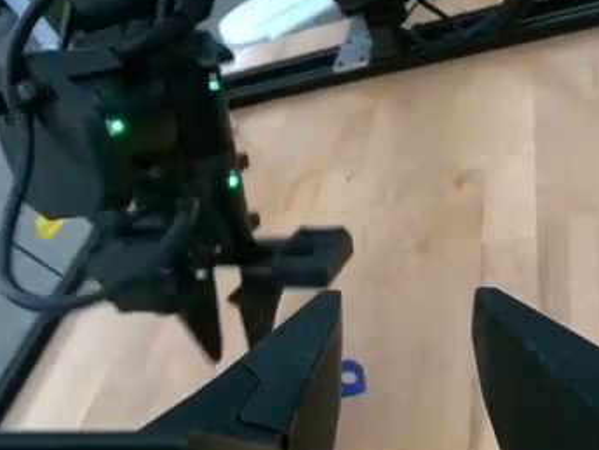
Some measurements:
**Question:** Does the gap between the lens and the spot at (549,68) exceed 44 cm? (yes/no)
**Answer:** yes

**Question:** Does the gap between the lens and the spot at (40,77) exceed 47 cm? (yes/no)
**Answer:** no

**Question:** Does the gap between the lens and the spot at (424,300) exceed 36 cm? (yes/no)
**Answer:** yes

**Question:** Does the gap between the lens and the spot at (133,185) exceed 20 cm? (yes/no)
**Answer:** yes

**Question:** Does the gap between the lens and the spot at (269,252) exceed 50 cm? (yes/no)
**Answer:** no

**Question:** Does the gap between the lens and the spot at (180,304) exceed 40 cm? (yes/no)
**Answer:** no

